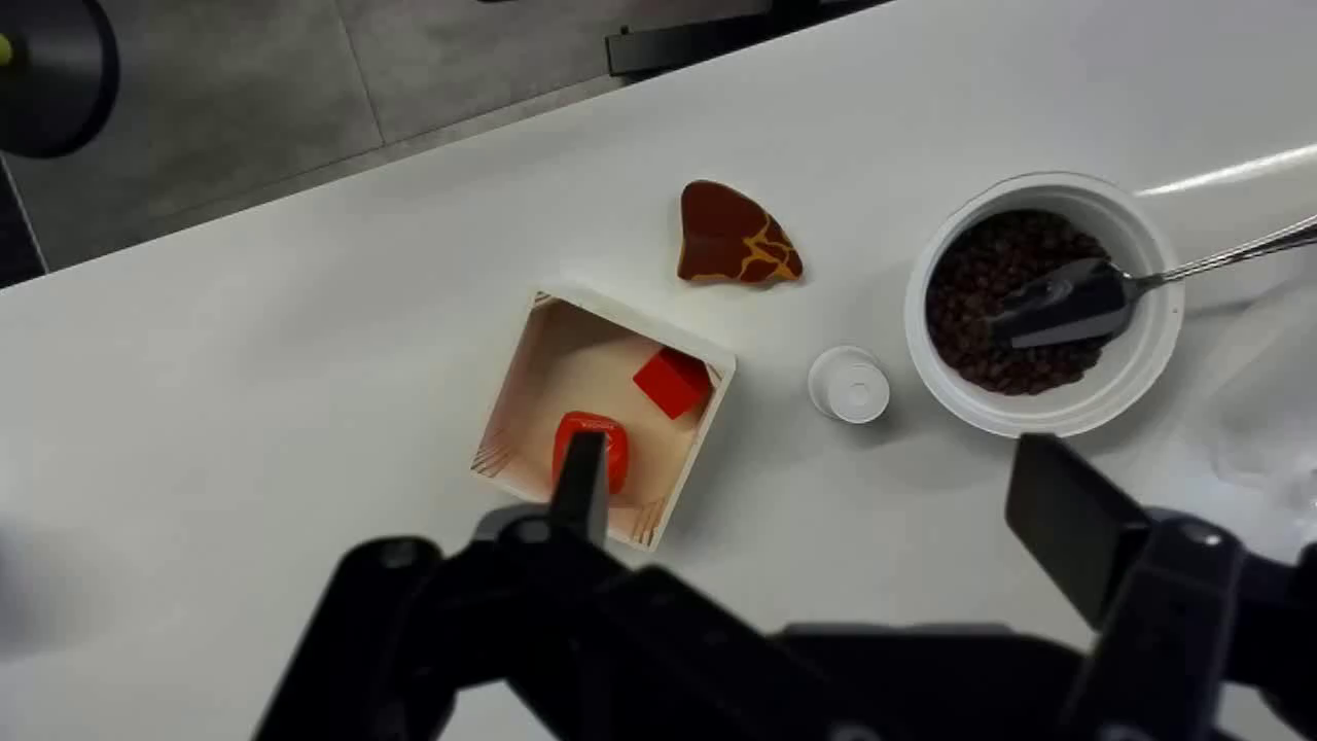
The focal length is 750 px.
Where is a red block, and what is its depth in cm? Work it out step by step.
Location: (670, 379)
Edges: (653, 357), (698, 402)
Apparent span = sqrt((698 - 653)**2 + (402 - 357)**2) = 64 px
True span ~ 4.1 cm
Depth = focal length * true span / apparent span = 750 * 4.1 / 64 = 48.0 cm
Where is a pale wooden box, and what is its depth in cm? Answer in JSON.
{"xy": [588, 343], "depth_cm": 51.8}
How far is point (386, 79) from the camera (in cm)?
134.6
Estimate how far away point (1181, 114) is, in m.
0.461
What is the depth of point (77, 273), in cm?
55.0
